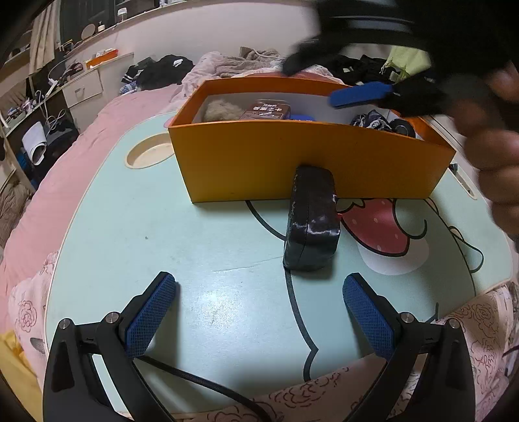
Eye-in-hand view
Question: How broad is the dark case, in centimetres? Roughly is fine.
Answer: About 3 centimetres.

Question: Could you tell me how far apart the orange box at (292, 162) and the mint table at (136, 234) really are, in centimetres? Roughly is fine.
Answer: About 13 centimetres.

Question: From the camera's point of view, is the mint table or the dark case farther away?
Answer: The mint table.

